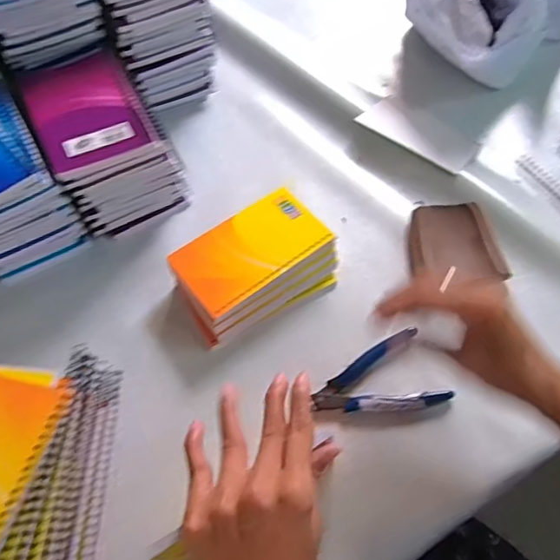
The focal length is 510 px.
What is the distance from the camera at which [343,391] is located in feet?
1.411

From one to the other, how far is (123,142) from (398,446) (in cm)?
33.6

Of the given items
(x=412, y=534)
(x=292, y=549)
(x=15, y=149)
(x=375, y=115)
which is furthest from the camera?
(x=375, y=115)

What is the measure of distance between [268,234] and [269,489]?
239mm

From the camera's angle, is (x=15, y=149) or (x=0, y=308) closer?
(x=15, y=149)

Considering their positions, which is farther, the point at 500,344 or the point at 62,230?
the point at 62,230

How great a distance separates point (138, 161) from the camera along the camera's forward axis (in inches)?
18.16

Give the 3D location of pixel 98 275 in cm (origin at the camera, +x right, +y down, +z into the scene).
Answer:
(-17.2, -0.5, 53.5)

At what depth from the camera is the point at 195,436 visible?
35.6 cm

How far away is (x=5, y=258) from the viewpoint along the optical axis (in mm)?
501

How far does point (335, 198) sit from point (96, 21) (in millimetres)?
280

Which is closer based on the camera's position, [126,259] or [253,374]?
[253,374]

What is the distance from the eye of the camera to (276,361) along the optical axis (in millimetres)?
457

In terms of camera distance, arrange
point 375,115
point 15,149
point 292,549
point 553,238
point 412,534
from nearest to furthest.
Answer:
point 292,549 → point 412,534 → point 15,149 → point 553,238 → point 375,115

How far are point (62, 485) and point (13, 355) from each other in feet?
0.623

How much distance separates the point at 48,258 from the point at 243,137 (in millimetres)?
239

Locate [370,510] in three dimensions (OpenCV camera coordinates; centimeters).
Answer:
(7.0, 17.5, 38.8)

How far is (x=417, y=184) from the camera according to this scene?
0.535 metres

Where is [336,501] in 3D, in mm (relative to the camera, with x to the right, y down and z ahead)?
(45, 169, 394)

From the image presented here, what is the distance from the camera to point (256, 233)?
479 millimetres

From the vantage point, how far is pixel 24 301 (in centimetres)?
52.9

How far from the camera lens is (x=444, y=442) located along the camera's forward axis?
40.3cm

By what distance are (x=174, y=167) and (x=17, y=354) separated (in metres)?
0.226
